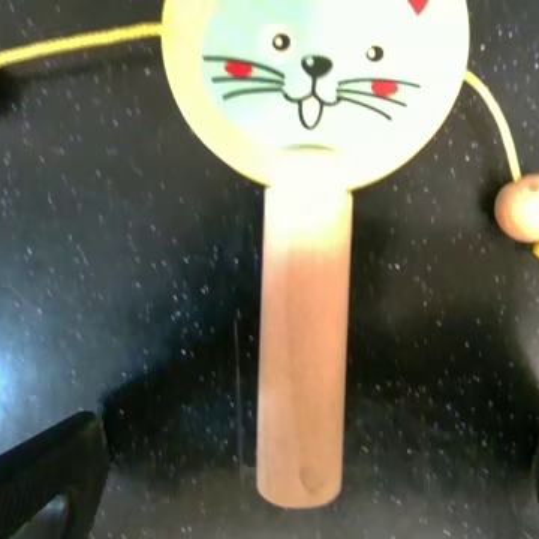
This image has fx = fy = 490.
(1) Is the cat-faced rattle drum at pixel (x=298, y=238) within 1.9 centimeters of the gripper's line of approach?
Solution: No.
